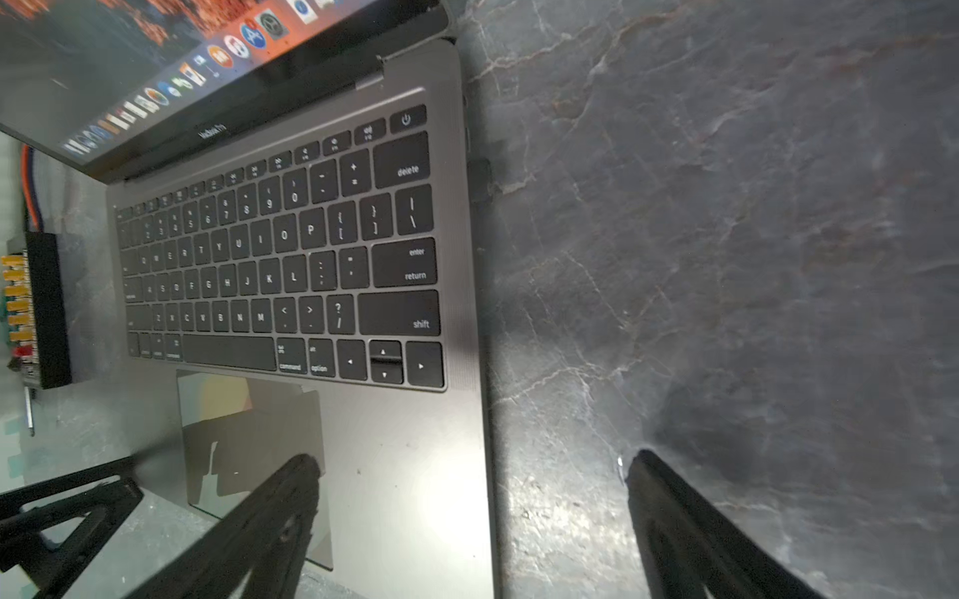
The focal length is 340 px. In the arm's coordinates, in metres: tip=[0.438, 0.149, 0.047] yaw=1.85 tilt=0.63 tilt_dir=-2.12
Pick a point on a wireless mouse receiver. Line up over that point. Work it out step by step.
Wireless mouse receiver: at (480, 179)
Spot straight below the gripper: (513, 434)
Gap right in the picture ≈ -0.012 m
Gap up in the picture ≈ 0.089 m
Picture right, in the arm's axes = (cos(yaw), sin(yaw)) = (cos(1.85), sin(1.85)) = (-0.276, 0.961)
Picture up, in the arm's axes = (-sin(yaw), cos(yaw)) = (-0.961, -0.276)
Move = gap right · picture right + gap up · picture up = -0.012 · (-0.276, 0.961) + 0.089 · (-0.961, -0.276) = (-0.082, -0.036) m
Target = tip + move = (0.438, 0.149) + (-0.082, -0.036) = (0.356, 0.113) m
Distance to move = √((-0.082)² + (-0.036)²) = 0.090 m
Lined up before the move (within 0.02 m)? 0.090 ≥ 0.02, so no
